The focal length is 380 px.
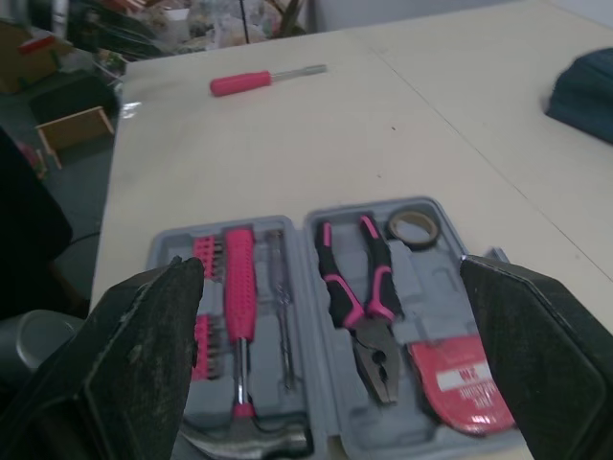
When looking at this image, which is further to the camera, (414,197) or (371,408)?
(414,197)

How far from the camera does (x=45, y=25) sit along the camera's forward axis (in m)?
0.42

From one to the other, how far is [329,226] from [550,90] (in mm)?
431

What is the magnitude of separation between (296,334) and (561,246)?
0.25 m

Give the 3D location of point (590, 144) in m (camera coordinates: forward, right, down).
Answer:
(0.429, 0.334, -0.105)

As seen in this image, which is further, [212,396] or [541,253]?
[541,253]

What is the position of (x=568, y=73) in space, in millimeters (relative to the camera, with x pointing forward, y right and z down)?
(455, 327, -199)

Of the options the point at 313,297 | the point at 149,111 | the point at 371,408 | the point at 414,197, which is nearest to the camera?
the point at 371,408

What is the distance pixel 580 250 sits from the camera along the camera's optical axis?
31.9 cm

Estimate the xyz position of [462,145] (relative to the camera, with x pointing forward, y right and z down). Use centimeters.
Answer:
(43.3, 18.3, -10.3)

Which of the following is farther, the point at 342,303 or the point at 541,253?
the point at 541,253

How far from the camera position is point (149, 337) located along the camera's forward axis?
0.217 feet

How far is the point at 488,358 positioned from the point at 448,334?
17.7 cm

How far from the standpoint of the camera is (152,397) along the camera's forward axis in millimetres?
66

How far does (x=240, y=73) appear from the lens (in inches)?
23.23

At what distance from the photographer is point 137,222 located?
1.187 feet

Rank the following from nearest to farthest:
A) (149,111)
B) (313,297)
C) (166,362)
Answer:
(166,362) < (313,297) < (149,111)

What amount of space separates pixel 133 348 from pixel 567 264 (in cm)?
35.1

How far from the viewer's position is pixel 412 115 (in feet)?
1.58

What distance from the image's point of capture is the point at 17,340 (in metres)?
0.36

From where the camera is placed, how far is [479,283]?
0.301 ft

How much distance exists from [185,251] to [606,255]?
1.189ft

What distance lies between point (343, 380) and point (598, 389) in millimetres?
186
